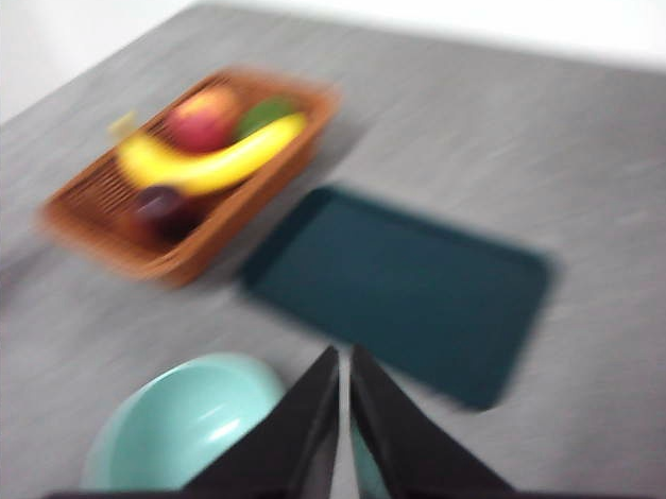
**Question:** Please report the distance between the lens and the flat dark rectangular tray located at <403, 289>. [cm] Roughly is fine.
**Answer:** 43

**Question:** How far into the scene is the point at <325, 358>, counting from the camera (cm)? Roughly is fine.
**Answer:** 11

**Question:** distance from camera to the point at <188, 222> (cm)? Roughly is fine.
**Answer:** 49

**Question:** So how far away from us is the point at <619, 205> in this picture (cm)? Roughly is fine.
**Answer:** 47

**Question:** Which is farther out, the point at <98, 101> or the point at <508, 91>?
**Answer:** point at <98, 101>

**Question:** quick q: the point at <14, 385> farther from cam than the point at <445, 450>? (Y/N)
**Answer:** Y

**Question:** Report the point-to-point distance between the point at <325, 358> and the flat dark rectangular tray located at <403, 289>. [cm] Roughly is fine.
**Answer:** 33

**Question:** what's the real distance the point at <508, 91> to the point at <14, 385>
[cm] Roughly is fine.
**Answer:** 63

